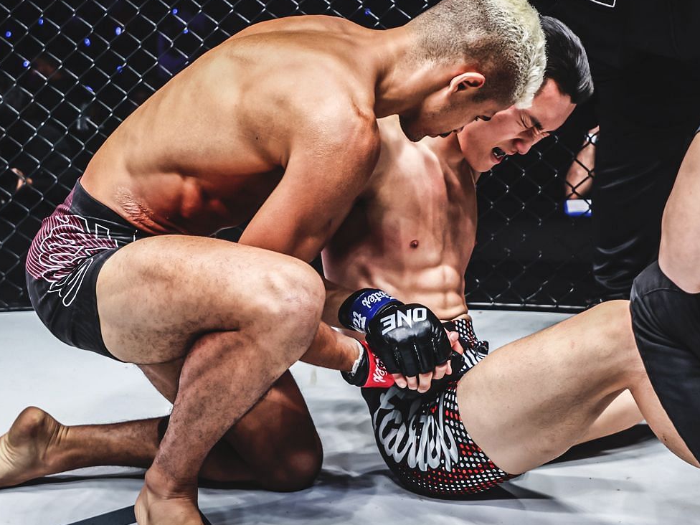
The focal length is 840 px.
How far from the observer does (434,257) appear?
160cm

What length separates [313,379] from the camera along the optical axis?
1.98 metres

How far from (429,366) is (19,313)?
1719mm

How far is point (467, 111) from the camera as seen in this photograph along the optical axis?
1.32 meters

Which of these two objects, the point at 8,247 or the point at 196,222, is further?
the point at 8,247

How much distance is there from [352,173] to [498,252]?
6.55ft

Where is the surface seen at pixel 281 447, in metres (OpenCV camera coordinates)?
(-0.11, 0.31, 1.41)

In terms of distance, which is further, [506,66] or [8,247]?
[8,247]

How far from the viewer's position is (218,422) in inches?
46.0

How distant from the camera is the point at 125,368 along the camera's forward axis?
202 cm

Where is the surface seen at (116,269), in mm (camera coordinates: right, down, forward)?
(-335, 10, 1203)

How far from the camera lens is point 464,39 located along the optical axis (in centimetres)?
127

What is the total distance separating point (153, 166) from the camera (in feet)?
4.25

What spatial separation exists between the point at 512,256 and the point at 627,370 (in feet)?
6.47

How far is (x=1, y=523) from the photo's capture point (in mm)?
1314

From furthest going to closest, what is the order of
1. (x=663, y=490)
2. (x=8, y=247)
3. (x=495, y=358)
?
(x=8, y=247), (x=663, y=490), (x=495, y=358)

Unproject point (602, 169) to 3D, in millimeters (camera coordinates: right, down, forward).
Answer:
(631, -233, 2122)

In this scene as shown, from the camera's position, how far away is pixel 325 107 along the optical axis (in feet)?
3.69

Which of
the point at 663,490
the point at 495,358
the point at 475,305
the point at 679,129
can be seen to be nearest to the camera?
the point at 495,358

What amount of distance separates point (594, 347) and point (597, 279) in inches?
47.1

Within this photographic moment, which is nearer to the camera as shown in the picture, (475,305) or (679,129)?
(679,129)

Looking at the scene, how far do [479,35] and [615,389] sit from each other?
0.55 metres

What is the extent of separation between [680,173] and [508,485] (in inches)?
31.1
